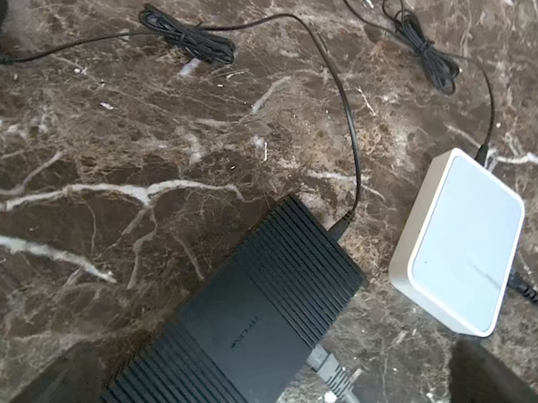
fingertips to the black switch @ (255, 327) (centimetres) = 10.0
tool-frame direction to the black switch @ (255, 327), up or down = down
